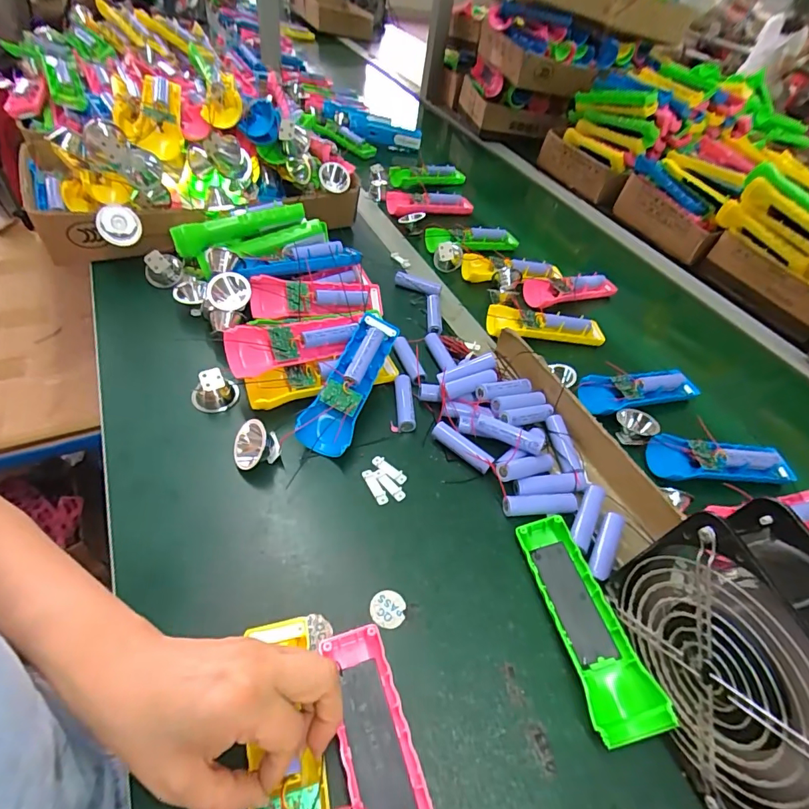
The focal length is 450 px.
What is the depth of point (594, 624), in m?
0.329
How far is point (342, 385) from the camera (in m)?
0.428
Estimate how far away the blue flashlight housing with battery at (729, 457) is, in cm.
46.8
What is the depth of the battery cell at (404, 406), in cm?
47.4
